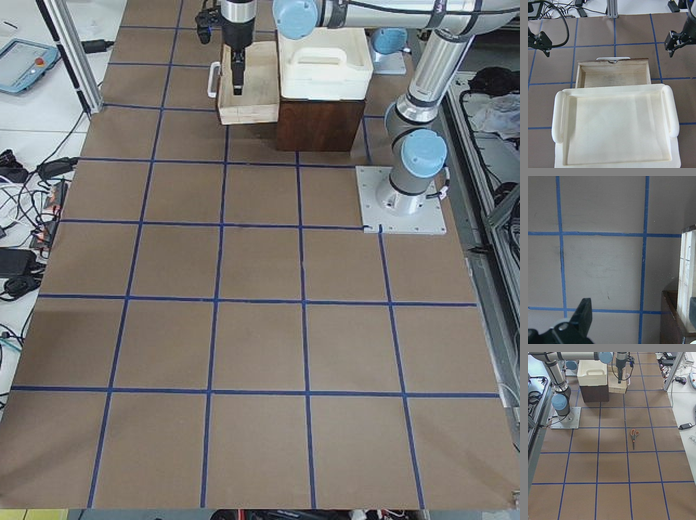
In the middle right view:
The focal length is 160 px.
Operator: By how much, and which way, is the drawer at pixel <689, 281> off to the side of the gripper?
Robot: right 10 cm
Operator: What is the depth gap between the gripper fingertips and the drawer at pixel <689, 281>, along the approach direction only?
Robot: 15 cm
